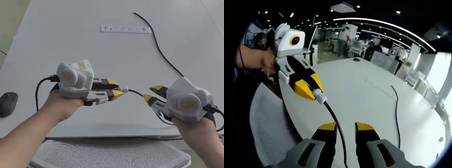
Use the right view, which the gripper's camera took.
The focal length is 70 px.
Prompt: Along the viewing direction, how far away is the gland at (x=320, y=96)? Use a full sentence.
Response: In this image, the depth of the gland at (x=320, y=96) is roughly 13.3 centimetres.

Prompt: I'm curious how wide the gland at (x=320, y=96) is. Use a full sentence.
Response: To grasp the gland at (x=320, y=96), the gripper must open about 1.8 centimetres.

